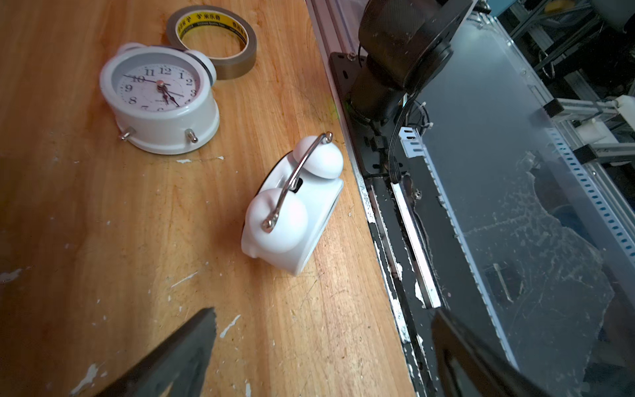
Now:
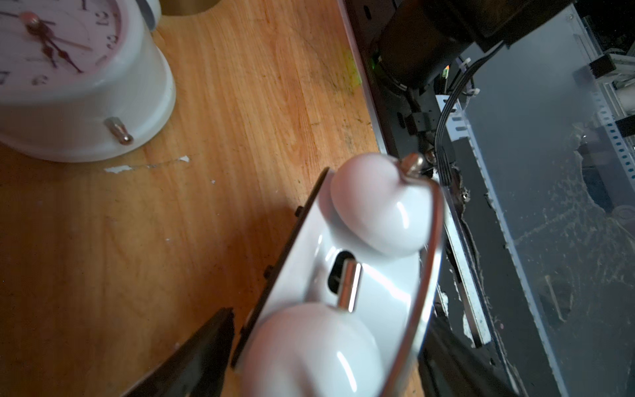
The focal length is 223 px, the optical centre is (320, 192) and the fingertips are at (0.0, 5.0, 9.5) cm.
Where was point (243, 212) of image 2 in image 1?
[253, 191]
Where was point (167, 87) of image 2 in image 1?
[216, 117]
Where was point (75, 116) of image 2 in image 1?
[172, 126]
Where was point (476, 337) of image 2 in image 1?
[427, 301]
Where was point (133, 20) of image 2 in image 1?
[205, 82]
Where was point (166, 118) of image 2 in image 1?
[213, 134]
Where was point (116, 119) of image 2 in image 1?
[191, 130]
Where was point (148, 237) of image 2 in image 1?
[196, 199]
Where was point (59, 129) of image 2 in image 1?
[163, 133]
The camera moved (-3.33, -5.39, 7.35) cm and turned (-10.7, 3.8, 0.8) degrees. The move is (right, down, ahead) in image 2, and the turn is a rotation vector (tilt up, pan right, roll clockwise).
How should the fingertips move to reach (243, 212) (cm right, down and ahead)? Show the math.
Match in image 1: (253, 191)
Lens distortion: small
Corrected for the turn = (253, 191) rotated by (10.7, -3.8, -0.8) degrees = (235, 149)
Disparity in y = 149 - 212 = -63 px
Pixels from centre = 149 - 192 = -43 px
Depth = (focal length * move down - pixels from centre * move ahead) / disparity = (223 * (-5.39) - (-43) * 7.35) / (-63) = (-1201.97 - (-316.05)) / (-63) = -885.92 / (-63) = 14.1 cm
Right of the camera = (x - centre x) * depth / focal length = (243 - 320) * 14.1 / 223 = -4.9 cm
Down from the camera = (y - centre y) * depth / focal length = (212 - 192) * 14.1 / 223 = 1.3 cm
Offset = (right, down, depth) - fingertips = (-4.9, 1.3, 14.1) - (0.0, 5.0, 9.5) = (-4.9, -3.7, 4.6) cm
Between the fingers? no
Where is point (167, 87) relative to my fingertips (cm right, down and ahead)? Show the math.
Match in image 1: (216, 117)
Lens distortion: small, but non-square pixels can throw off triangulation
Depth: about 13.0 cm
Right of the camera: about -9.0 cm
Down from the camera: about -5.7 cm
Offset = (right, down, depth) - fingertips = (-9.0, -5.7, 13.0) - (0.0, 5.0, 9.5) = (-9.0, -10.7, 3.5) cm
Between the fingers? no
